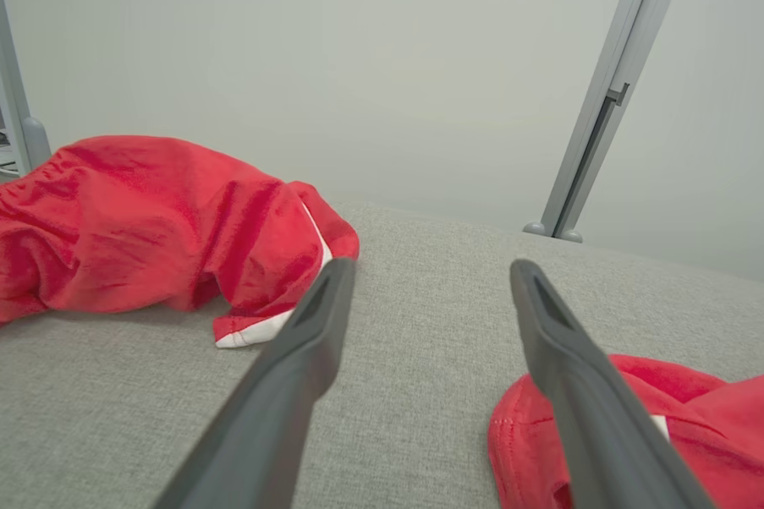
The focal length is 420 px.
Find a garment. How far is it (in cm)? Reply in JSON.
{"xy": [142, 223], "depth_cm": 22.4}
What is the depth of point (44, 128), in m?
0.761
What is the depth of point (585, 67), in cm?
63.6
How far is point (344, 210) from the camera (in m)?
0.413
